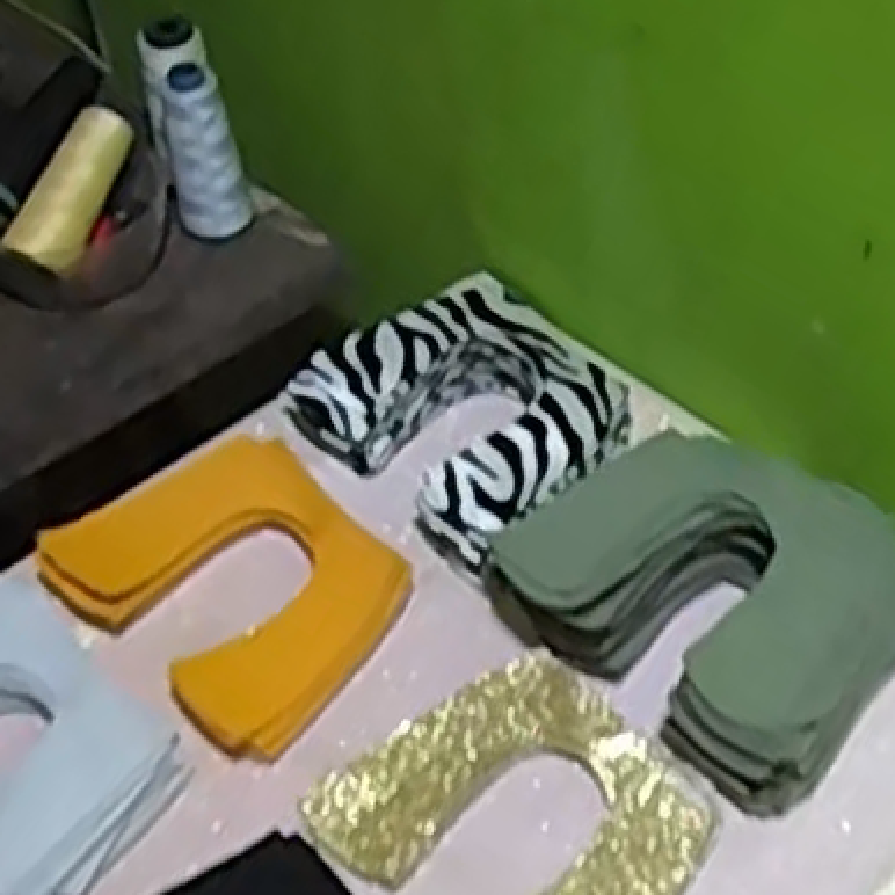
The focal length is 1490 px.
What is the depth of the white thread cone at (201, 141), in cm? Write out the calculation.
Endpoints: (179, 62), (226, 240)
Real span ≈ 11.4 cm
Span in pixels = √((226 - 179)² + (240 - 62)²) = 184 px
Distance = focal length × real span / span in pixels = 1490 × 11.4 / 184 = 92.3 cm
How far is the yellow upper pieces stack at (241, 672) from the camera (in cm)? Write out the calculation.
Endpoints: (44, 531), (281, 754)
Real span ≈ 16.0 cm
Span in pixels = √((281 - 44)² + (754 - 531)²) = 325 px
Distance = focal length × real span / span in pixels = 1490 × 16.0 / 325 = 73.4 cm
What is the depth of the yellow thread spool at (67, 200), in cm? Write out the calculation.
Endpoints: (120, 114), (32, 262)
Real span ≈ 10.4 cm
Span in pixels = √((120 - 32)² + (262 - 114)²) = 172 px
Distance = focal length × real span / span in pixels = 1490 × 10.4 / 172 = 90.1 cm
